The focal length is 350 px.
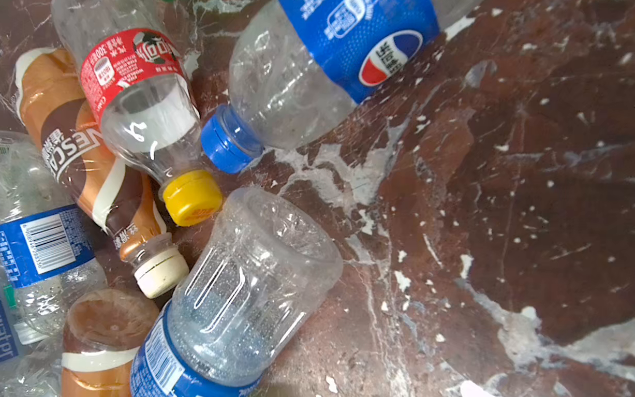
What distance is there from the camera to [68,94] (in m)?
0.20

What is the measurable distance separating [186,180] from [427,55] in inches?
5.08

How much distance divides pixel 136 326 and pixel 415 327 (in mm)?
160

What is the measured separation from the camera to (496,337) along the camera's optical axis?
163mm

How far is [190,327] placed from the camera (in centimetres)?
14.8

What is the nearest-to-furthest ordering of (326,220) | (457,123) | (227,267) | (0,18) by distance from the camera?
(227,267) → (457,123) → (326,220) → (0,18)

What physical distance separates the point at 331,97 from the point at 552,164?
9.2 cm

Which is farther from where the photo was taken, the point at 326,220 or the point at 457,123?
the point at 326,220

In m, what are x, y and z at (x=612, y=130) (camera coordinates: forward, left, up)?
(0.153, -0.108, 0.023)

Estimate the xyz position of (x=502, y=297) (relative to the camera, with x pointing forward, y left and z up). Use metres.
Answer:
(0.162, -0.078, -0.041)

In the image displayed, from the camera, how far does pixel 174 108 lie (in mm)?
182

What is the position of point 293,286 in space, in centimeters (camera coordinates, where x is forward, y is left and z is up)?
(14.2, 1.1, -3.4)

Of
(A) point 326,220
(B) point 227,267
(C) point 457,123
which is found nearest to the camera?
(B) point 227,267

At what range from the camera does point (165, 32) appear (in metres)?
0.24

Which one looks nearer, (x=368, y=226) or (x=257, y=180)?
(x=368, y=226)

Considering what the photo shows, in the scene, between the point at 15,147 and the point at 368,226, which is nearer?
the point at 368,226

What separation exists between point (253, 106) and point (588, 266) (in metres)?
0.15

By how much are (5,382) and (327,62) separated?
31.1 cm

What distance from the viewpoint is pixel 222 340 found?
144 millimetres

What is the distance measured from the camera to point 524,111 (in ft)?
0.53

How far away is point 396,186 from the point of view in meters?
0.18

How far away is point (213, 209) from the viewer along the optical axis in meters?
0.19

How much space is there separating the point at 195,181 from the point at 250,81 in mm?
56
